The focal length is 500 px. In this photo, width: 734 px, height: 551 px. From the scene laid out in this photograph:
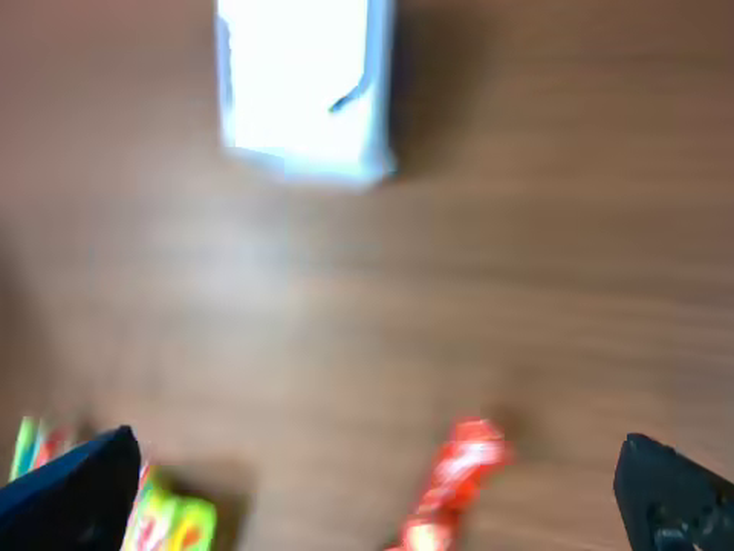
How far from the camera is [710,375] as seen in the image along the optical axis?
269 millimetres

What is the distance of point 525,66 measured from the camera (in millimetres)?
308

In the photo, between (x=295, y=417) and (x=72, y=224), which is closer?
(x=295, y=417)

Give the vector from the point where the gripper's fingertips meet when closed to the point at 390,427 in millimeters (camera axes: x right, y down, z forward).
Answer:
(14, 64, 225)

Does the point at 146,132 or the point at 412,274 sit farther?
the point at 146,132

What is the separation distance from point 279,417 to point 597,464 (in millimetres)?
203

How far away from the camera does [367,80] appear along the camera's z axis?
0.890 ft

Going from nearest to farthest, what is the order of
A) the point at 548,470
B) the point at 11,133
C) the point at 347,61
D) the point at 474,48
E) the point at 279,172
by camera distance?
the point at 347,61
the point at 548,470
the point at 474,48
the point at 279,172
the point at 11,133

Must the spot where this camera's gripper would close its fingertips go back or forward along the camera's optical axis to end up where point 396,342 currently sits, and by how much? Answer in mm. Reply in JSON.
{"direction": "forward", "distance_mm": 228}

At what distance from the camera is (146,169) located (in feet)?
1.283

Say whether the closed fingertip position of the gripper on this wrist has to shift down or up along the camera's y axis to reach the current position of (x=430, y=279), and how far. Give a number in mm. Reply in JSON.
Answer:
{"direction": "up", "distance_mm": 32}

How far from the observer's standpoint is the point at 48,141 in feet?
1.390

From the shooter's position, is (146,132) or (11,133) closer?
(146,132)

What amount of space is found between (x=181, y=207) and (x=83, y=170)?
103mm

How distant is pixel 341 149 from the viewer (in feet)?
0.918

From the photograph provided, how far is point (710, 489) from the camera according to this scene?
0.225ft

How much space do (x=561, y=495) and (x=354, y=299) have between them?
17.3 centimetres

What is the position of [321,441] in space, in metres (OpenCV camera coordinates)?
(-0.030, 0.111, 0.333)

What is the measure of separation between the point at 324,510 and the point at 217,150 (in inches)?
10.47

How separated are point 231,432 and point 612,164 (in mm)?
307

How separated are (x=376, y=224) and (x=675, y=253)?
17.9 cm

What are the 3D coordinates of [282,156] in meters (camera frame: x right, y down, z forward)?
(-0.052, -0.073, 0.307)

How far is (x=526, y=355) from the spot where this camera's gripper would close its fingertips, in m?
0.225

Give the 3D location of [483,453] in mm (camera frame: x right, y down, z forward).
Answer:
(72, 109, 301)

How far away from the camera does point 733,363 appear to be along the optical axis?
26.5cm

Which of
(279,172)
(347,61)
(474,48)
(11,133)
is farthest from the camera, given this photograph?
(11,133)

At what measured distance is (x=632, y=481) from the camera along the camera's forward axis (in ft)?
0.289
